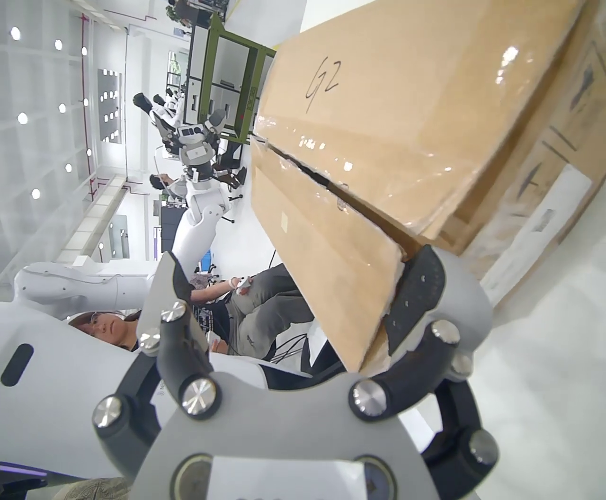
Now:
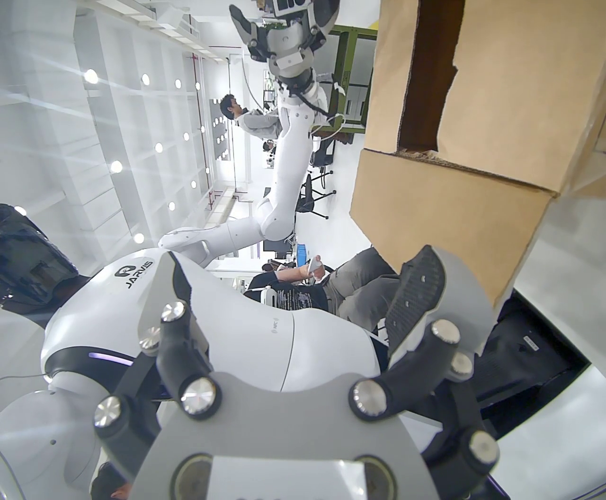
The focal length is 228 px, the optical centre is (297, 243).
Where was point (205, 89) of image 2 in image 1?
[93, 56]
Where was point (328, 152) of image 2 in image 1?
[235, 157]
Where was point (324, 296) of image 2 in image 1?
[226, 313]
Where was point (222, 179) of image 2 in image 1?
[109, 164]
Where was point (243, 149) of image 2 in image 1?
[138, 133]
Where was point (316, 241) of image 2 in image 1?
[222, 244]
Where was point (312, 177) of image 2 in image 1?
[220, 177]
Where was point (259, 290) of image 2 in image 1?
hidden
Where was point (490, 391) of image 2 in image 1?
hidden
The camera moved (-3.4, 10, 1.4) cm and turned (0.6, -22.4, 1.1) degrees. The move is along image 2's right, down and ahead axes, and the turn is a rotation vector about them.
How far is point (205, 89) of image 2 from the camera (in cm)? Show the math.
Match in image 1: (93, 56)
Lens distortion: too large to triangulate
Depth ≈ 570.1 cm
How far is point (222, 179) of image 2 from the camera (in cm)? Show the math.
Match in image 1: (109, 164)
Lens distortion: too large to triangulate
Depth ≈ 640.2 cm
